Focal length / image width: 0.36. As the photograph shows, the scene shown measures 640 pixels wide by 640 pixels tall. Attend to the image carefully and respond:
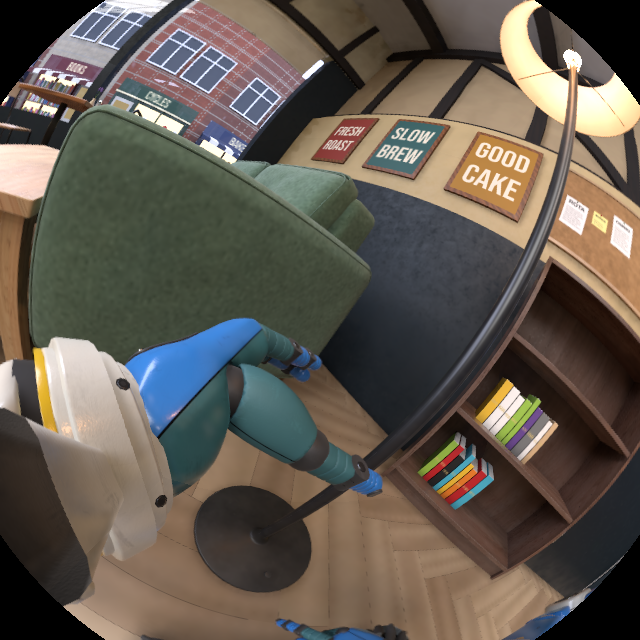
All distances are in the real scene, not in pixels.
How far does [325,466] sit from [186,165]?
1.262 feet

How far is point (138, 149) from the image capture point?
18.4 cm

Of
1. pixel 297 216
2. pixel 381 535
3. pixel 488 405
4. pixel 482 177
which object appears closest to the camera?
pixel 297 216

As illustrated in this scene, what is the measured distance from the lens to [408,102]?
1.54m

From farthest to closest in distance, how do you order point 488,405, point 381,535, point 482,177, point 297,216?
point 482,177 > point 488,405 > point 381,535 > point 297,216

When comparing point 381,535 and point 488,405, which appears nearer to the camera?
point 381,535

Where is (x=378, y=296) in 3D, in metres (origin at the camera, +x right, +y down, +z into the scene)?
(0.325, -0.131, 1.258)

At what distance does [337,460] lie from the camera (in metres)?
0.10

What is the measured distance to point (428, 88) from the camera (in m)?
1.40

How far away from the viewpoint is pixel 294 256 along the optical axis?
472 millimetres

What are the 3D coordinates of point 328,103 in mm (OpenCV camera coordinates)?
(109, -2767, 2051)

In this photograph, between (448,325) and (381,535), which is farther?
(448,325)

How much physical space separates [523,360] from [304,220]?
1023 mm

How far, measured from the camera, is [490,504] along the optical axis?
629 millimetres

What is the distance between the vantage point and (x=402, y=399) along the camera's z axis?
106.8 cm

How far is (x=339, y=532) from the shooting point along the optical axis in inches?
17.51

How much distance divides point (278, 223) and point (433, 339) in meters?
0.93

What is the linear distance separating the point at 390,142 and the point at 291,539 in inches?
86.07

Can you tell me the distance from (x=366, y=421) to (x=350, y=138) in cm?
219.7

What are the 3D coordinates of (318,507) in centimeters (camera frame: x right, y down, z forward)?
(-0.2, 27.8, 26.6)

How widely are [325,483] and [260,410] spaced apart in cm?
70.9

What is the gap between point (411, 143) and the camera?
1.24 meters

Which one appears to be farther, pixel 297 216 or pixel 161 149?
pixel 297 216
